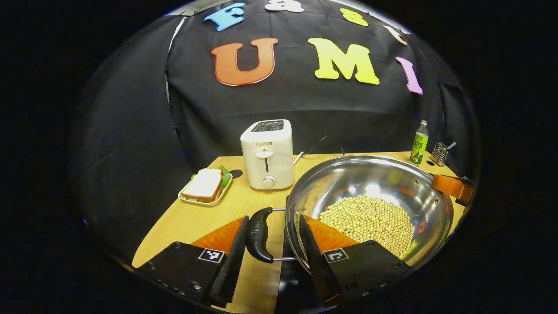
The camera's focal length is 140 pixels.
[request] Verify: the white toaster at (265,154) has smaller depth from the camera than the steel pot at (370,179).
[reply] no
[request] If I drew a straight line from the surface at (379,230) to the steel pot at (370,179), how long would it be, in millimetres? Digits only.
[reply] 109
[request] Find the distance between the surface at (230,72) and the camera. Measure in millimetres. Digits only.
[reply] 505
